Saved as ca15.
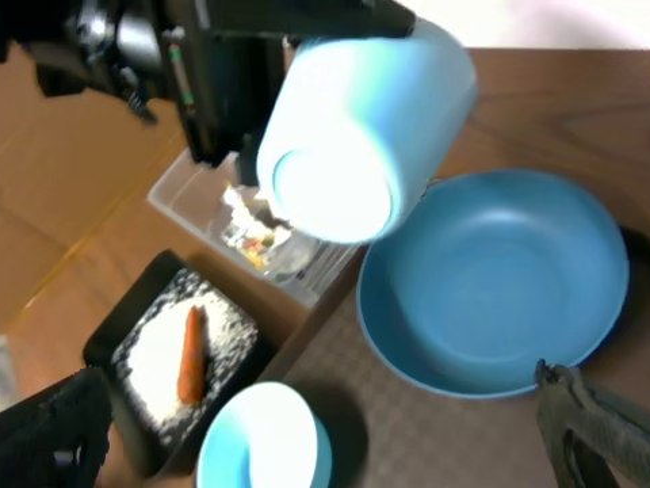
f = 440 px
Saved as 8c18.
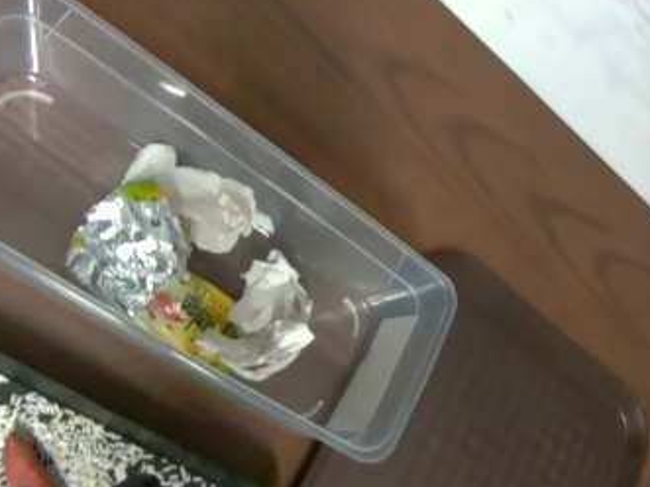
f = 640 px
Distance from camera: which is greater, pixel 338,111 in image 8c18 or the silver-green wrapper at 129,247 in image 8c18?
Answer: pixel 338,111 in image 8c18
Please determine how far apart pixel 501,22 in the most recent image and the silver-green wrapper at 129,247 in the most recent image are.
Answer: 39.7 centimetres
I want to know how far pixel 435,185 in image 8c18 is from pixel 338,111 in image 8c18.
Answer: 10.4 centimetres
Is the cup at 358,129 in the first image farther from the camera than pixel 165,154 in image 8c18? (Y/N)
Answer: N
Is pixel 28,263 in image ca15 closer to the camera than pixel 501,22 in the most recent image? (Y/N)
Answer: N
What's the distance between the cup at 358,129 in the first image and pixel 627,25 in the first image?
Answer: 44.7 centimetres
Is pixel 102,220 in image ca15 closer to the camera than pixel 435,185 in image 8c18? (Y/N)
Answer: N
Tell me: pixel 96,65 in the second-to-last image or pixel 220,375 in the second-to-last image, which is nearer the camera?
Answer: pixel 96,65 in the second-to-last image
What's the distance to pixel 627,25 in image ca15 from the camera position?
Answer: 43.6 centimetres
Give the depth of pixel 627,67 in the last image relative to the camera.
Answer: 55.3 centimetres
